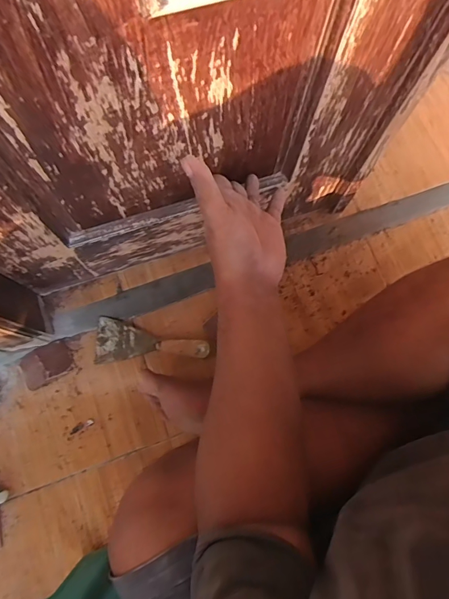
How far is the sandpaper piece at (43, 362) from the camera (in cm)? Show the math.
Opposite edges: (23, 375), (72, 352)
Actual size across the view ≈ 8.0 cm
Size in pixels = √((72 - 23)² + (375 - 352)²) = 54 px
Focal length ≈ 400 px
Distance from the camera = focal length · actual size / size in pixels = 400 · 8.0 / 54 = 59.3 cm
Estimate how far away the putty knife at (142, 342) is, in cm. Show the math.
Opposite edges: (95, 342), (209, 343)
Actual size across the view ≈ 17.2 cm
Size in pixels = √((209 - 95)² + (343 - 342)²) = 114 px
Distance from the camera = focal length · actual size / size in pixels = 400 · 17.2 / 114 = 60.4 cm
